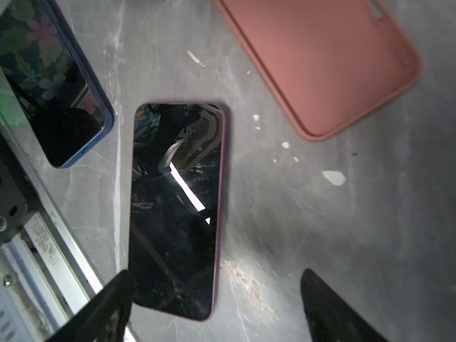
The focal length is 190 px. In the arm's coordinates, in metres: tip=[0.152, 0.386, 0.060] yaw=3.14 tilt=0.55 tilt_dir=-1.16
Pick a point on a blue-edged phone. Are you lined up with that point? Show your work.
Blue-edged phone: pixel (49, 81)
Going straight down, the gripper lands at: (227, 244)
Offset right in the picture ≈ -0.154 m
Offset up in the picture ≈ 0.126 m
Picture right, in the arm's axes = (cos(yaw), sin(yaw)) = (cos(3.14), sin(3.14)) = (-1.000, 0.002)
Picture up, in the arm's axes = (-sin(yaw), cos(yaw)) = (-0.002, -1.000)
Move = offset right × picture right + offset up × picture up = -0.154 × (-1.000, 0.002) + 0.126 × (-0.002, -1.000) = (0.154, -0.126) m
Goal = tip + move = (0.152, 0.386) + (0.154, -0.126) = (0.306, 0.260) m
Length of the move = √(0.154² + (-0.126)²) = 0.199 m
Lined up (within 0.02 m)? 0.199 ≥ 0.02, so no
